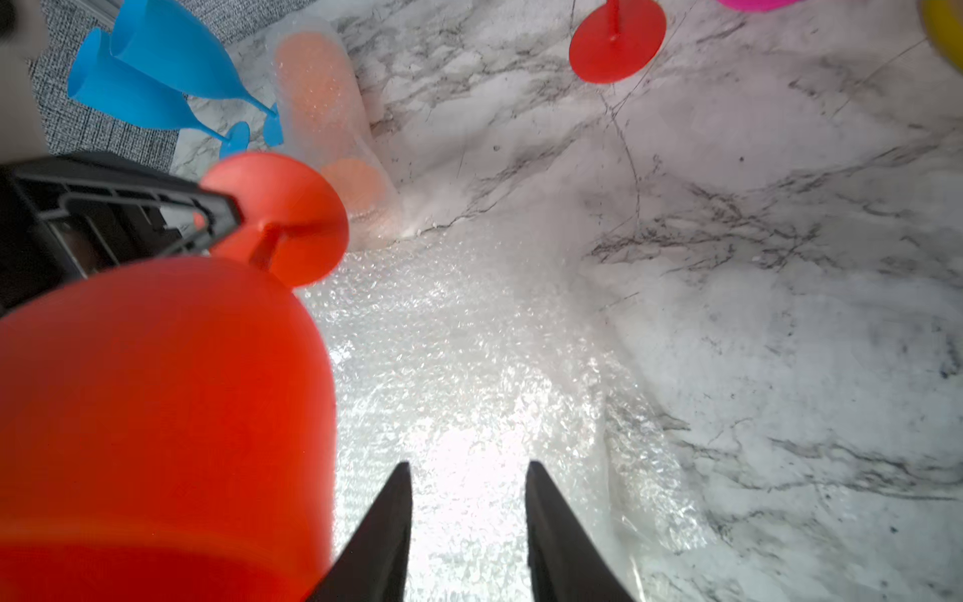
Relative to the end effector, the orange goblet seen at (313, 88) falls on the left.
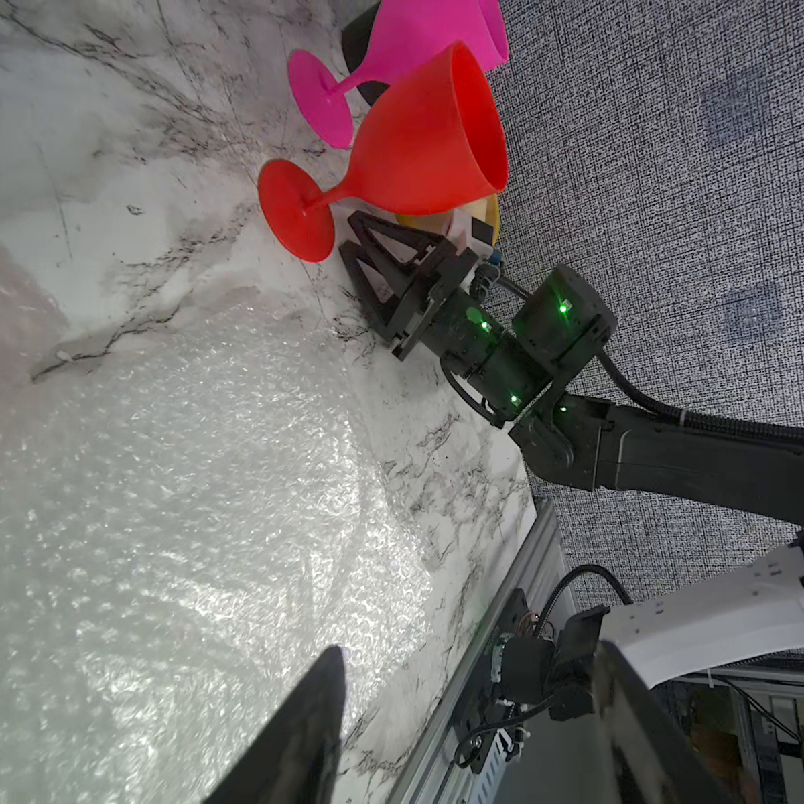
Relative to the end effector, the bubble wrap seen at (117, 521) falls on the left.
